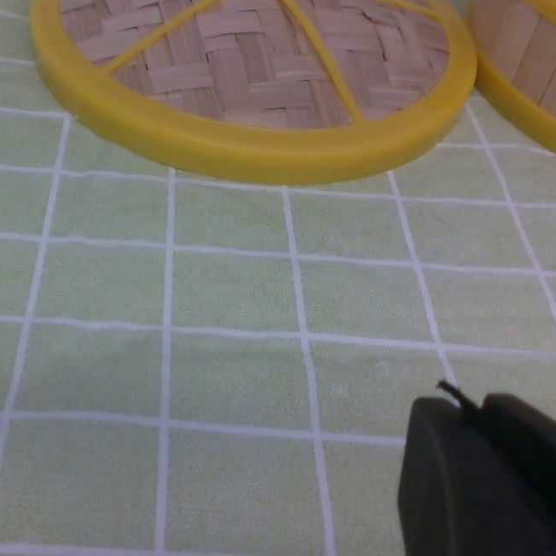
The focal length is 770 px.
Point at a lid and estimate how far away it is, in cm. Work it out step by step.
Pixel: (254, 72)
Endpoints: (38, 64), (474, 64)
Apparent size = 474 - 38 = 436 px
Physical size: about 20.7 cm
Depth = focal length * physical size / apparent size = 770 * 20.7 / 436 = 36.6 cm
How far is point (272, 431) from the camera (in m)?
0.236
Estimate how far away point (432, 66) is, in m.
0.362
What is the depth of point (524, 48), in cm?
35.7
